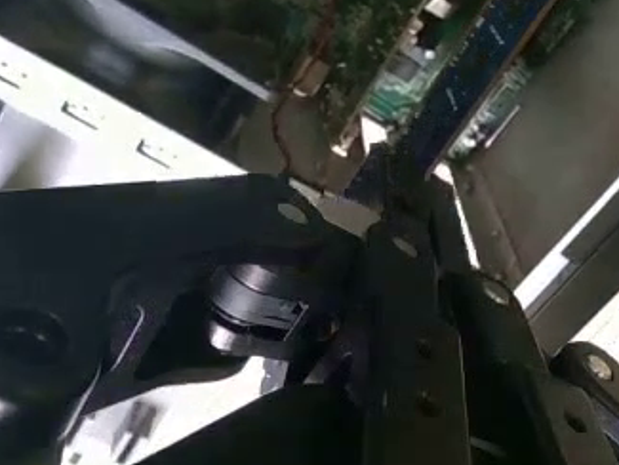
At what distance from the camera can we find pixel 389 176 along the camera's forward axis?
0.147 metres

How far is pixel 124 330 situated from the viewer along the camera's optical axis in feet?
0.295

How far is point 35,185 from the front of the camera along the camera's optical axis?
1.366 ft

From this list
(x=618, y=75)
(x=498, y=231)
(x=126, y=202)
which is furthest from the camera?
(x=498, y=231)

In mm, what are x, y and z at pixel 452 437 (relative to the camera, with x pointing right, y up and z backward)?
(15, -22, -79)

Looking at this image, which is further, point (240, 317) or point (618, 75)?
point (618, 75)

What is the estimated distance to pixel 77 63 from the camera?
213 mm

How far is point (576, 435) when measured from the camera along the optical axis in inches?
3.33

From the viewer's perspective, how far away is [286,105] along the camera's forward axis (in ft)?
1.035

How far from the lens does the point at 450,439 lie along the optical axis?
7.8 centimetres

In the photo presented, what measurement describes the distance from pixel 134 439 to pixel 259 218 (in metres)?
0.428

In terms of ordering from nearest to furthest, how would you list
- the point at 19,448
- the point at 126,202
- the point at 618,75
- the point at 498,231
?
the point at 19,448 < the point at 126,202 < the point at 618,75 < the point at 498,231

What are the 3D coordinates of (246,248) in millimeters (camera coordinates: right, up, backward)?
(-8, -2, -100)

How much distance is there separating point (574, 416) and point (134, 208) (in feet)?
0.197

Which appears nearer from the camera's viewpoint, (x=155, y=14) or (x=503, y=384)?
(x=503, y=384)

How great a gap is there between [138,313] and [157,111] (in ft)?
0.445

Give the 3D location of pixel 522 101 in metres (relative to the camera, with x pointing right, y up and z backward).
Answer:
(0.106, 0.065, -0.366)

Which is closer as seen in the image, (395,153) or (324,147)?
(395,153)

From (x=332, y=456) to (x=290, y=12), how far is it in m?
0.300

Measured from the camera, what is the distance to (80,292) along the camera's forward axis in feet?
0.264

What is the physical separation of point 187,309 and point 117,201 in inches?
0.70

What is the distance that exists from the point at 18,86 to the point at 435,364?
160 mm

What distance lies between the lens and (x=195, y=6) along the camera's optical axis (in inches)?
9.90
